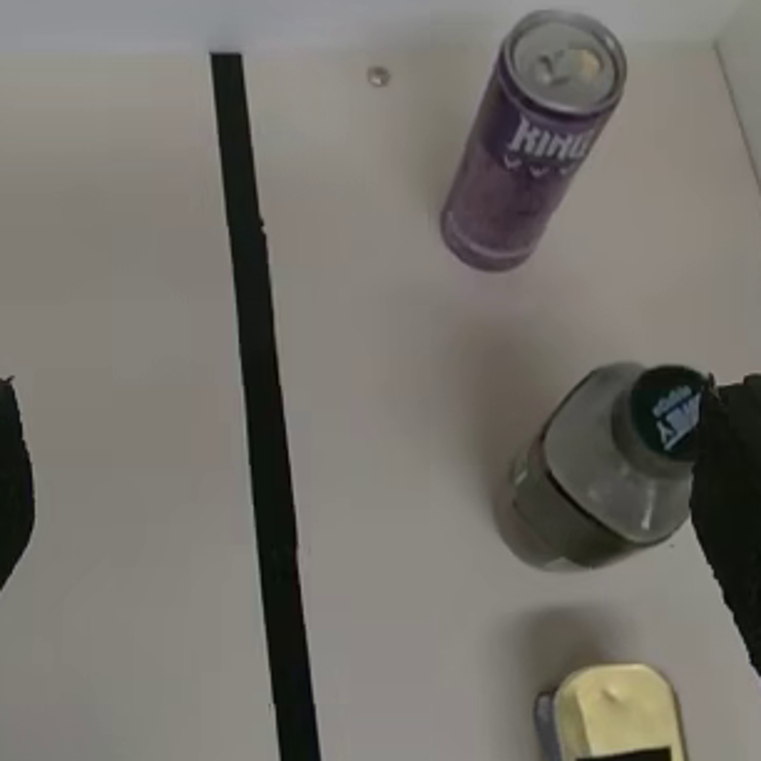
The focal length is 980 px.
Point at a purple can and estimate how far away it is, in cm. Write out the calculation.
Position in the image: (555, 90)
Endpoints: (476, 122), (584, 161)
Size in the image = sqrt((584 - 476)^2 + (161 - 122)^2) = 115 px
Actual size ≈ 5.2 cm
Depth = focal length * actual size / size in the image = 980 * 5.2 / 115 = 44.3 cm
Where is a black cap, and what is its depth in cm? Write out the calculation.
Position in the image: (665, 396)
Endpoints: (656, 457), (671, 366)
Size in the image = sqrt((671 - 656)^2 + (457 - 366)^2) = 92 px
Actual size ≈ 3.4 cm
Depth = focal length * actual size / size in the image = 980 * 3.4 / 92 = 36.2 cm
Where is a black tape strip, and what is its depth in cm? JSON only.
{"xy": [249, 259], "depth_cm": 52.5}
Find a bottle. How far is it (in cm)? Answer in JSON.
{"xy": [598, 488], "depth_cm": 37.3}
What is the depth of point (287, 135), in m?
0.558
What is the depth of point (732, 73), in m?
0.622
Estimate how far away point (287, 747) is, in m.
0.437
